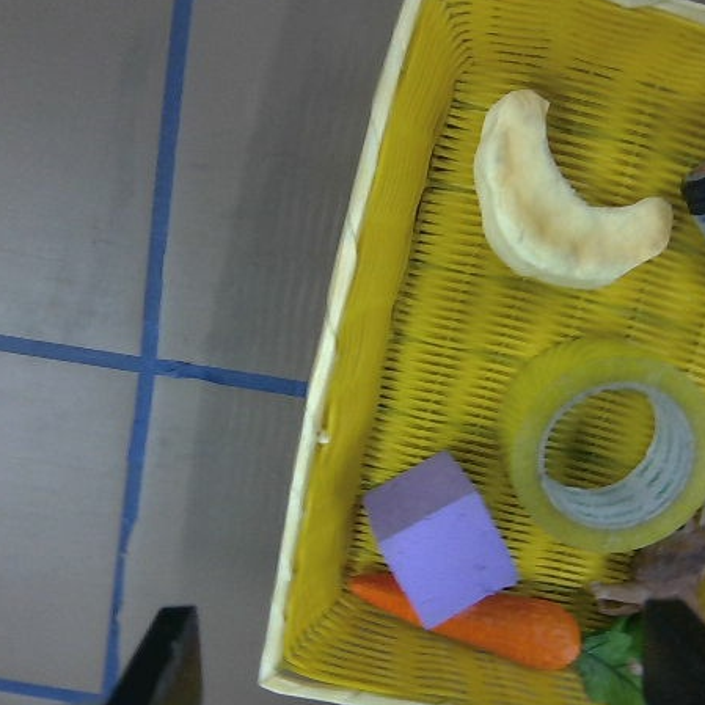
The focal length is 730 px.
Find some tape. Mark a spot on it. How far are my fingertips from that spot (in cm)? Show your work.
Where the fingertips would meet: pixel (416, 617), depth ≈ 16.0 cm
Tape: pixel (627, 515), depth ≈ 40.1 cm
Forward = object depth - fingertip depth = 40.1 - 16.0 = 24.1 cm
Right of the fingertips ≈ 13.3 cm
Down from the fingertips ≈ 3.1 cm
Distance = √(forward² + right² + down²) = √(24.1² + 13.3² + 3.1²) = 27.7 cm
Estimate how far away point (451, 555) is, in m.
0.381
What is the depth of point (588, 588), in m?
0.461
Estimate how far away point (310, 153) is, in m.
0.406
